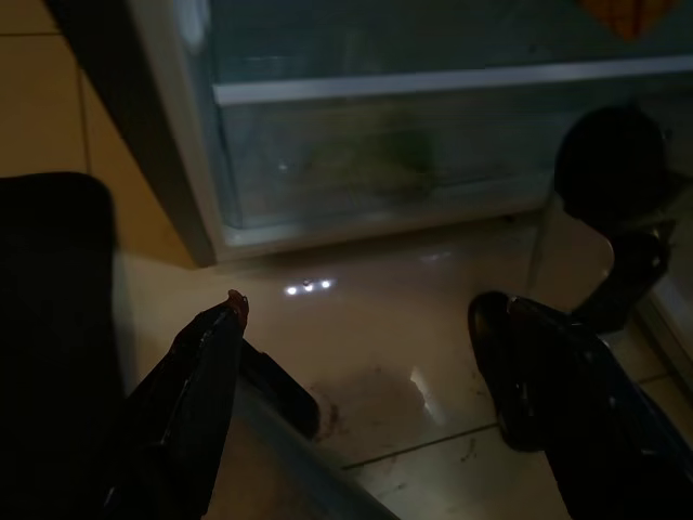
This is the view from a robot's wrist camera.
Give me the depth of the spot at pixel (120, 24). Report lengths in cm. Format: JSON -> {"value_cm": 18.8}
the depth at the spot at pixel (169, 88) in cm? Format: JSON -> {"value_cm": 22.7}
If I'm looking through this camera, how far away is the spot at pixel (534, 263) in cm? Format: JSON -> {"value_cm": 46.7}
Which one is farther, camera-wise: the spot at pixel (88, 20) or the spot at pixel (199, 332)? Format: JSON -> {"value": "spot at pixel (88, 20)"}
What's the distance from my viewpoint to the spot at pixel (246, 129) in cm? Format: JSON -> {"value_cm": 31.3}
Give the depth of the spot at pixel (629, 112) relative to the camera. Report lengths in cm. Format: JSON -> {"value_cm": 31.8}
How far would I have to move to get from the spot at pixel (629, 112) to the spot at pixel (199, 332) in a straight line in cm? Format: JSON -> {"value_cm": 34.8}
